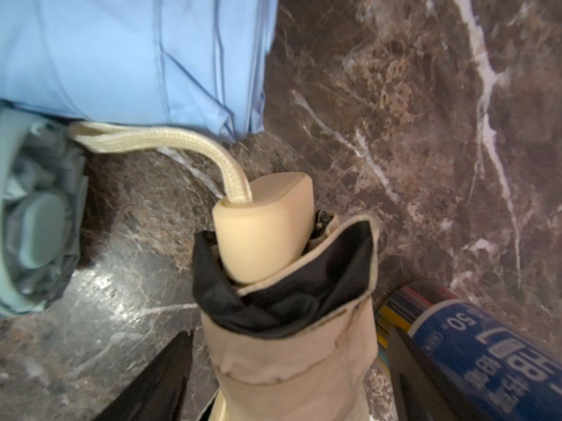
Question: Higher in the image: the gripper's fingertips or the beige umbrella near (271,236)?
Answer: the beige umbrella near (271,236)

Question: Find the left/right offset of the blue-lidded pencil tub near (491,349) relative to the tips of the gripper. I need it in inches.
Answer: 3.4 inches to the right

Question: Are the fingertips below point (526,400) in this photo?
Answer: no

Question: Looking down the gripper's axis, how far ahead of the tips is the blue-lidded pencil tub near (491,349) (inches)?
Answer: 0.2 inches

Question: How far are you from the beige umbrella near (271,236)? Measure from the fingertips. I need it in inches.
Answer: 2.0 inches

